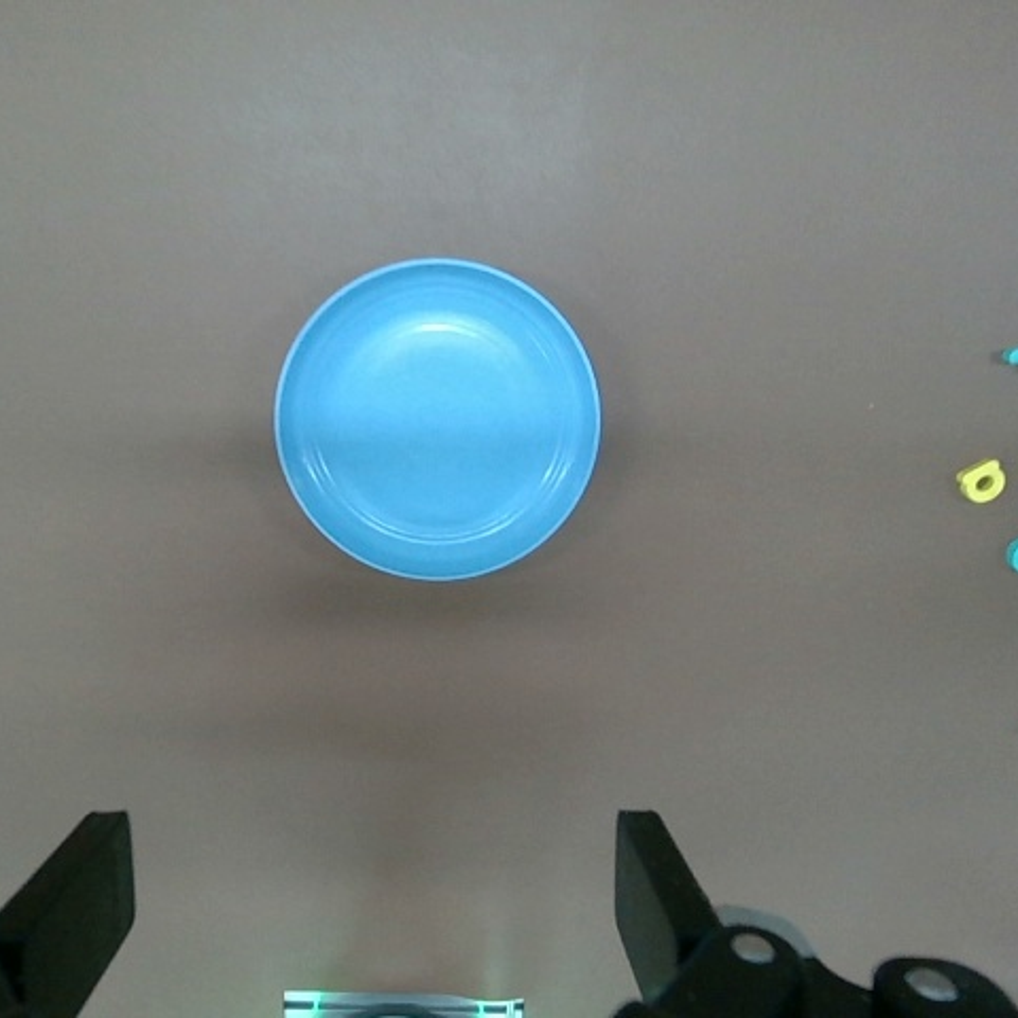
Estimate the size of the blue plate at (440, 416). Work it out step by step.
True size ≈ 19.8 cm
Edge pixels: (274, 419), (601, 419)
Size in pixels = 601 − 274 = 327 px
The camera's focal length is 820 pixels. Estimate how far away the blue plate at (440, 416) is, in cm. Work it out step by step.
Distance = focal length × true size ÷ size in pixels = 820 × 19.8 ÷ 327 = 49.7 cm
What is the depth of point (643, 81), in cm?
46.5
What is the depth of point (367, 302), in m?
0.489
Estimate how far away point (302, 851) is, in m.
0.615
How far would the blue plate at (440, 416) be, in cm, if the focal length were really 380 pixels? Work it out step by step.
Distance = focal length × true size ÷ size in pixels = 380 × 19.8 ÷ 327 = 23.0 cm
